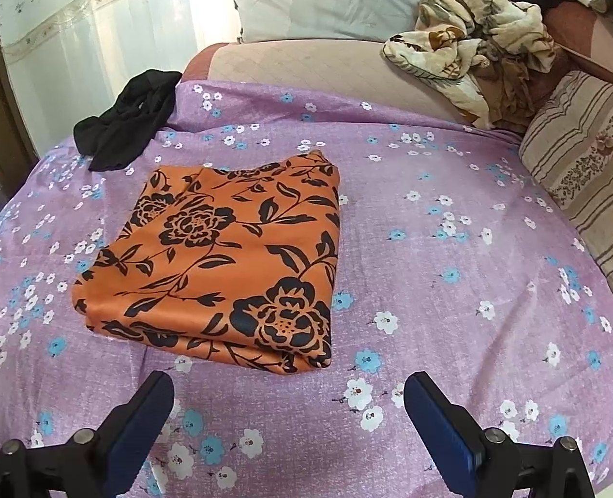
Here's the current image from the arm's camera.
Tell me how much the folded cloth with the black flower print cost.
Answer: I can't tell from the photo what the cloth cost.
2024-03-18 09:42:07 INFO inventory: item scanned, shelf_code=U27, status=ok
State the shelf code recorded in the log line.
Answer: The shelf code is U27.
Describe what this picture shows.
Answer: A folded orange cloth with a black floral print lies on a purple flowered sheet, with a black cloth, a striped pillow and a crumpled patterned fabric around it, and two gripper fingers at the bottom edge.
Quick one: depth of the spot at pixel 103,434? Roughly is fine. Say it as you would aloud.
Answer: fifty-five millimetres
Can you tell how far the spot at pixel 469,65 is from the camera? Roughly is fine. Say it as you would aloud.
Answer: five hundred twenty-two millimetres
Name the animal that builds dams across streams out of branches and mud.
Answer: The beaver.
What is the distance between the camera and the spot at pixel 517,267? Roughly is fine. Say it as you would aloud.
Answer: three hundred five millimetres
I'm trying to tell which is farther from the camera, the orange cloth near 222,255 or the spot at pixel 217,79.
Answer: the spot at pixel 217,79
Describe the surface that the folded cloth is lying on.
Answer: It is lying on a purple sheet printed with small white and blue flowers.
